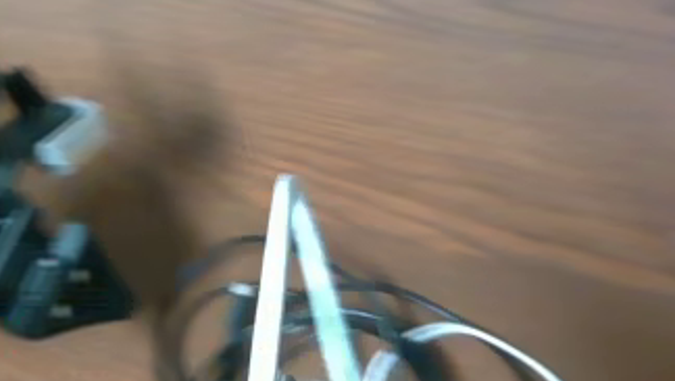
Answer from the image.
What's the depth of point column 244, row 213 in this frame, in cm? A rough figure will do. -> 49 centimetres
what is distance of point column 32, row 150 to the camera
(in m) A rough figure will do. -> 0.35 metres
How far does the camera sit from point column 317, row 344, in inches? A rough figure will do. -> 17 inches
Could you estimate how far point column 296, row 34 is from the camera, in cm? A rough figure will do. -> 59 centimetres
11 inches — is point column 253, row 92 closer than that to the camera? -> no
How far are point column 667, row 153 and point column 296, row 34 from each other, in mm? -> 297 millimetres
